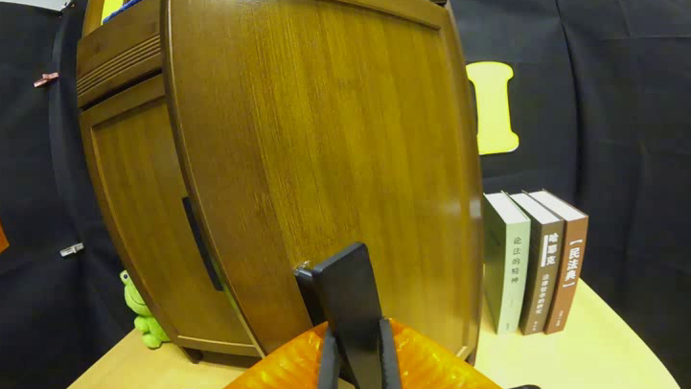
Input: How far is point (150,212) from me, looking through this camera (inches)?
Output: Close to 15.0 in.
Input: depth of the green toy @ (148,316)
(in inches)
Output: Depth: 22.7 in.
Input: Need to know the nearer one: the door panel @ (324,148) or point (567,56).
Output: It looks like the door panel @ (324,148) is nearer.
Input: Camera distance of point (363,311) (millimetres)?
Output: It's about 130 mm away.
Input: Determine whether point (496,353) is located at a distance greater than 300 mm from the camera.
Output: Yes.
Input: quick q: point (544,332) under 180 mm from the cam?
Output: No.
